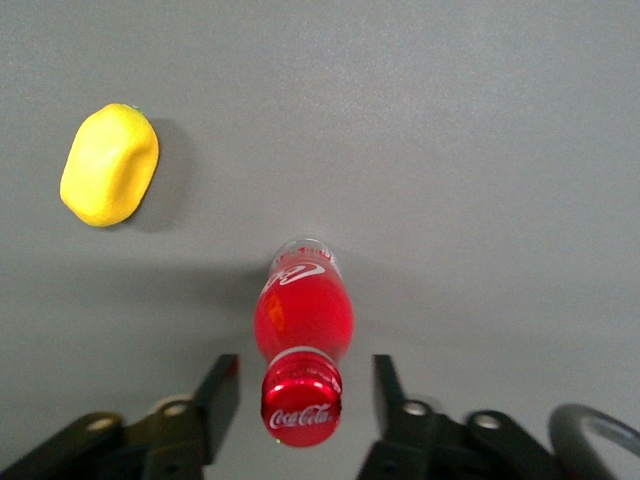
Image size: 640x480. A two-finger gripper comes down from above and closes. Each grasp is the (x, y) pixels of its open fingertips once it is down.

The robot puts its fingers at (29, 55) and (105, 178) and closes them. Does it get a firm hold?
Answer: No

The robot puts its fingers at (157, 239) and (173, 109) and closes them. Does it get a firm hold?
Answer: No

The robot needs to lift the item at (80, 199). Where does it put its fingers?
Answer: [[59, 143], [175, 190]]

